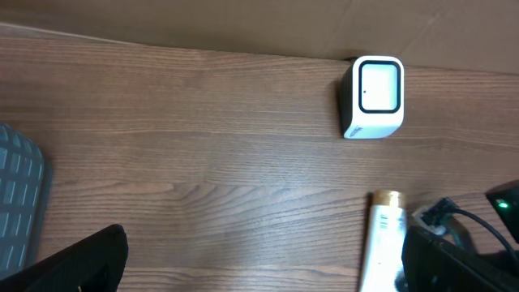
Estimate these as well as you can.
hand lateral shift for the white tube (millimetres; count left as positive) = -191
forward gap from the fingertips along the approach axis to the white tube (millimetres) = 234
